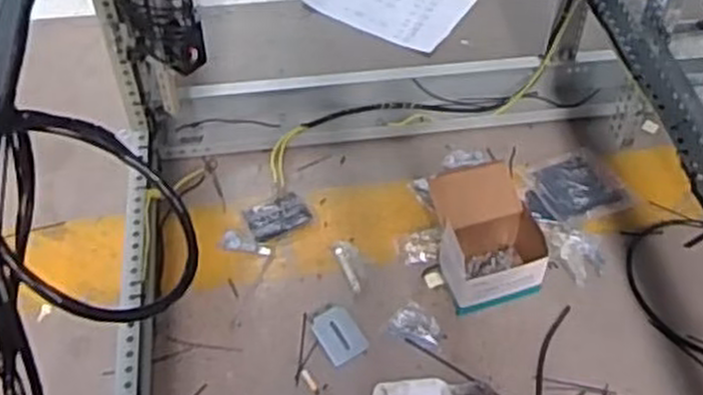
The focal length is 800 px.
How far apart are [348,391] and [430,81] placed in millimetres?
555

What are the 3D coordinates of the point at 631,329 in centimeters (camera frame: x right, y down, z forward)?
(39.5, 18.5, 111.3)

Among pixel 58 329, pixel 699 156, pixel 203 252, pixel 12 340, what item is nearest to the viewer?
pixel 12 340

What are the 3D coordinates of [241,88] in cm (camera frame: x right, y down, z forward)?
(-17.8, -18.3, 133.5)

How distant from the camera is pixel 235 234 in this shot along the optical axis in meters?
1.206

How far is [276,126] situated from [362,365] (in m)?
0.461

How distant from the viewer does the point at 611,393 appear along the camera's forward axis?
3.461 ft

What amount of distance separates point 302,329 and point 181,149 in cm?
38.2

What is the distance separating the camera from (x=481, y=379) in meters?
1.072

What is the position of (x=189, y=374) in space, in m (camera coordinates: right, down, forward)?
(-0.205, 0.226, 1.074)

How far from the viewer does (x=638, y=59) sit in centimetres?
106.5

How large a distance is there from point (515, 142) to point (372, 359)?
46.8 cm

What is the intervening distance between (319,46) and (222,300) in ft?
1.885

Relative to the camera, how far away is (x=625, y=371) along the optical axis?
1.072 metres

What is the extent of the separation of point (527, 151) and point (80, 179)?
0.721 metres

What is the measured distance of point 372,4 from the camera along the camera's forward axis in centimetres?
156.5

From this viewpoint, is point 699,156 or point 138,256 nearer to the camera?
point 699,156

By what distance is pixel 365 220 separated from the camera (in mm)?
1242

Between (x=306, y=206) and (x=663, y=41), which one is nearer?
(x=663, y=41)

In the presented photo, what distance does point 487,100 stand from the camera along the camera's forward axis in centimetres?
137.8

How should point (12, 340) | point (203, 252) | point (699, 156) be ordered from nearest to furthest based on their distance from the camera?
point (12, 340) → point (699, 156) → point (203, 252)

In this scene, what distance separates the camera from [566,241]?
1.194 metres
